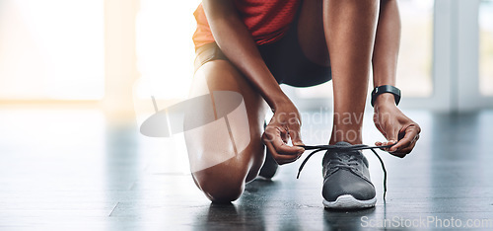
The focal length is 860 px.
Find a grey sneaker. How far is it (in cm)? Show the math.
Position in the image: (346, 180)
Edges: (336, 143), (355, 207)
Size in the image = √((355 − 336)² + (207 − 143)²) = 67 px
Actual size ≈ 12.5 cm
Depth = focal length × actual size ÷ size in the image = 860 × 12.5 ÷ 67 = 160.4 cm
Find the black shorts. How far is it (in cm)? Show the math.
Position in the image: (278, 60)
Edges: (198, 48), (330, 69)
Size in the image = √((330 − 198)² + (69 − 48)²) = 134 px
Actual size ≈ 29.8 cm
Depth = focal length × actual size ÷ size in the image = 860 × 29.8 ÷ 134 = 191.3 cm
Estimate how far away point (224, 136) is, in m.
1.678
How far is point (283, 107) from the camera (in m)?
1.654
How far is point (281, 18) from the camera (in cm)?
184.0
